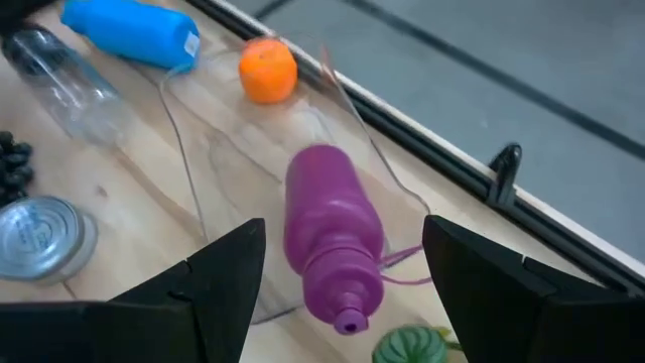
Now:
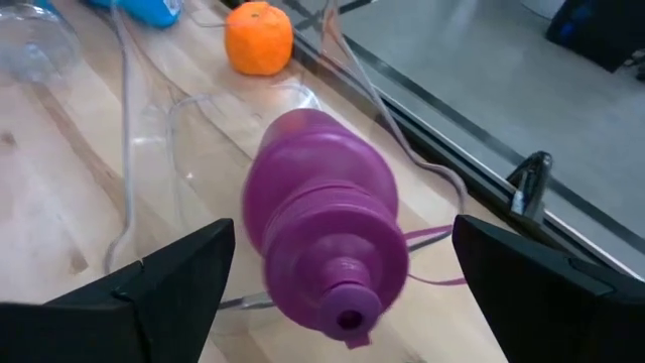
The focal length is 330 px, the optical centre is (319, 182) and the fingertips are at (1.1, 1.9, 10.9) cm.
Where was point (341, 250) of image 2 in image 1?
[346, 288]
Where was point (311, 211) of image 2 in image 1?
[329, 270]
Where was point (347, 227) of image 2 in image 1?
[348, 277]
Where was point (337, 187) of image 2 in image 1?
[342, 248]
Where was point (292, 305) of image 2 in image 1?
[322, 316]
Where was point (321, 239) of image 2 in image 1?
[335, 284]
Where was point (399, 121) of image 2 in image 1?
[393, 130]
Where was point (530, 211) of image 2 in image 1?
[503, 197]
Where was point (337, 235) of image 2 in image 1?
[343, 281]
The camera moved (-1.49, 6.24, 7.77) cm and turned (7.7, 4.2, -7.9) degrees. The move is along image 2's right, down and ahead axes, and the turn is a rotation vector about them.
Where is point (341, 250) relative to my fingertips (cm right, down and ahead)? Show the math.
Same point in image 1: (346, 288)
Lens distortion: small
Without the rotation = (346, 288) rotated by (-7.7, -4.2, 7.9) degrees = (304, 340)
Parallax in y = 340 - 250 = 90 px
Pixels from centre = 340 - 182 = 158 px
Depth = (focal length * move down - pixels from centre * move ahead) / parallax = (330 * 6.24 - 158 * 7.77) / 90 = (2059.2 - 1227.66) / 90 = 831.54 / 90 = 9.2 cm
Right of the camera = (x - centre x) * depth / focal length = (341 - 319) * 9.2 / 330 = 0.6 cm
Down from the camera = (y - centre y) * depth / focal length = (250 - 182) * 9.2 / 330 = 1.9 cm
Offset = (right, down, depth) - fingertips = (0.6, 1.9, 9.2) - (1.1, 1.9, 10.9) = (-0.5, 0.0, -1.7) cm
Is that point where the fingertips would close? yes
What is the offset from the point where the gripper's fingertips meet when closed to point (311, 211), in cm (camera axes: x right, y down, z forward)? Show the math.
Same point in image 1: (329, 270)
Lens distortion: small
Without the rotation = (329, 270) rotated by (-7.7, -4.2, 7.9) degrees = (289, 319)
Parallax in y = 319 - 211 = 108 px
Pixels from centre = 319 - 182 = 137 px
Depth = (focal length * move down - pixels from centre * move ahead) / parallax = (330 * 6.24 - 137 * 7.77) / 108 = (2059.2 - 1064.49) / 108 = 994.71 / 108 = 9.2 cm
Right of the camera = (x - centre x) * depth / focal length = (311 - 319) * 9.2 / 330 = -0.2 cm
Down from the camera = (y - centre y) * depth / focal length = (211 - 182) * 9.2 / 330 = 0.8 cm
Offset = (right, down, depth) - fingertips = (-0.2, 0.8, 9.2) - (1.1, 1.9, 10.9) = (-1.3, -1.1, -1.7) cm
Is that point where the fingertips would close? maybe
